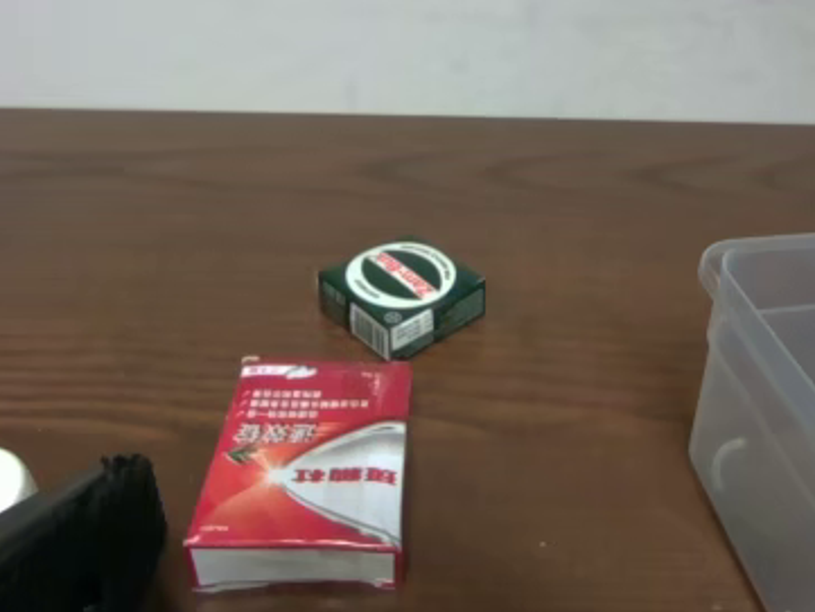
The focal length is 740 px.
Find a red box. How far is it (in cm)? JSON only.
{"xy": [296, 511], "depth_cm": 25.0}
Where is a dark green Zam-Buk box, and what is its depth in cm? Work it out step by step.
Position in the image: (402, 294)
Edges: (341, 324), (467, 268)
Size in the image = √((467 - 341)² + (324 - 268)²) = 138 px
Real size ≈ 7.0 cm
Distance = focal length · real size / size in the image = 740 · 7.0 / 138 = 37.5 cm
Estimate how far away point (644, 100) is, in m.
0.621
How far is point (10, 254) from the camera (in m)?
0.421
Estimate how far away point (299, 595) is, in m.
0.254
